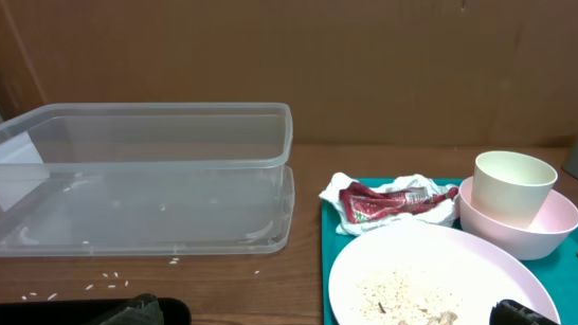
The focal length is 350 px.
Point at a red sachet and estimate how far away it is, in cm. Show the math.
Location: (371, 205)
Edge pixels: (340, 201), (434, 207)
Apparent size = sqrt((434 - 340)^2 + (207 - 201)^2) = 94 px
Actual size: about 10.6 cm
Distance = focal length * actual size / apparent size = 350 * 10.6 / 94 = 39.5 cm
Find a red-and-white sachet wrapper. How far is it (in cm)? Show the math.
Location: (413, 197)
Edge pixels: (331, 203), (455, 206)
Apparent size = sqrt((455 - 331)^2 + (206 - 203)^2) = 124 px
Actual size: about 13.9 cm
Distance = focal length * actual size / apparent size = 350 * 13.9 / 124 = 39.2 cm
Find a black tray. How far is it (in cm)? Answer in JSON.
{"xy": [26, 324], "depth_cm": 25.3}
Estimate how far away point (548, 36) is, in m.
0.534
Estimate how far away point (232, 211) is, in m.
0.361
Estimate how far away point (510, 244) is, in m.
0.338
